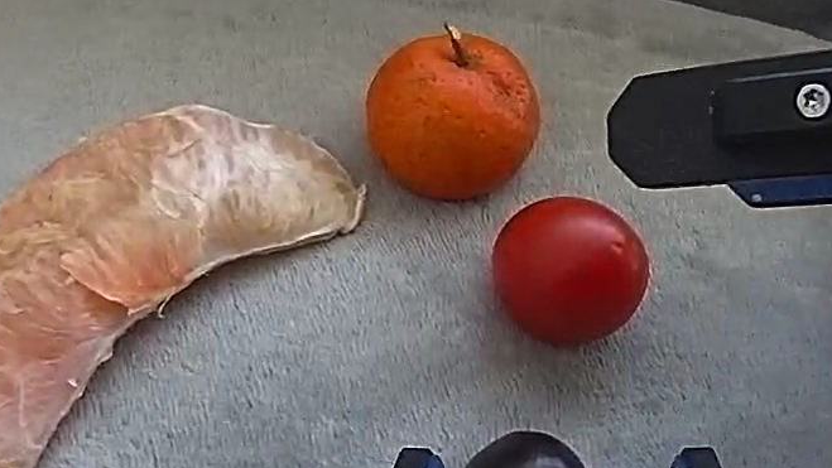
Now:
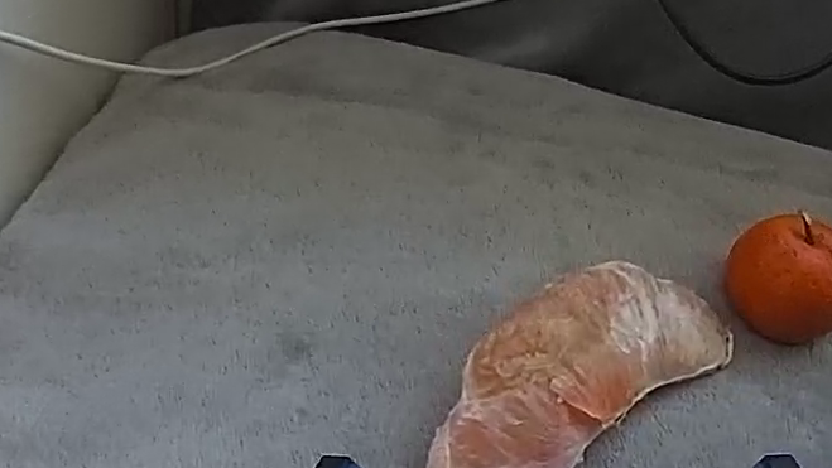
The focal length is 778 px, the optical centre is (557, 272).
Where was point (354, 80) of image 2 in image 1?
out of view
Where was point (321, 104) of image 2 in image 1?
out of view
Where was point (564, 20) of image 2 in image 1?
out of view
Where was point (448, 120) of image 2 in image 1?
out of view
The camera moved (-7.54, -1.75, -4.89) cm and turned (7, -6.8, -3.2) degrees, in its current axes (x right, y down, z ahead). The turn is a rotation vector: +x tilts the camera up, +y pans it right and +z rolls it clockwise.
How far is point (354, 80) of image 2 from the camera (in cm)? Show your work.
Same point in image 1: out of view, so can't triangulate
Depth ≈ 27.2 cm
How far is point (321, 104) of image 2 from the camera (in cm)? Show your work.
Same point in image 1: out of view, so can't triangulate
Depth ≈ 26.1 cm
